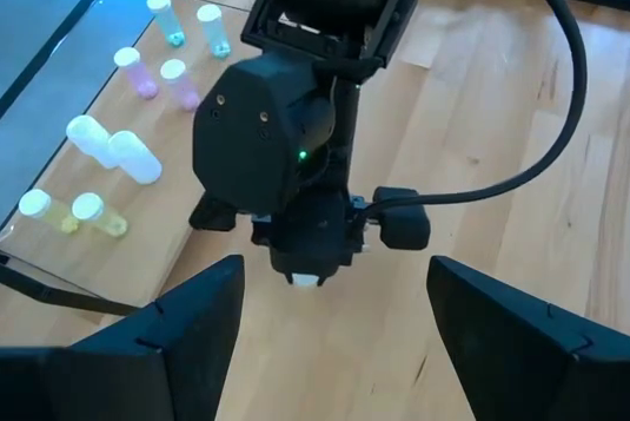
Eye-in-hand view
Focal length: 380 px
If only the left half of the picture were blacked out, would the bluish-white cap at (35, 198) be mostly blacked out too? Yes.
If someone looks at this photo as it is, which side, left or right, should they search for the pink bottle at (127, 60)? Left.
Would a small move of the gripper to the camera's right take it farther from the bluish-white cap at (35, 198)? Yes.
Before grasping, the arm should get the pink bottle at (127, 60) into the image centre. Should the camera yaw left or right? Left.
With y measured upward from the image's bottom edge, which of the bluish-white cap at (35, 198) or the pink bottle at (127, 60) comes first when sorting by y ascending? The bluish-white cap.
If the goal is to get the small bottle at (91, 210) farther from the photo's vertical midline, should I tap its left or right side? Right.
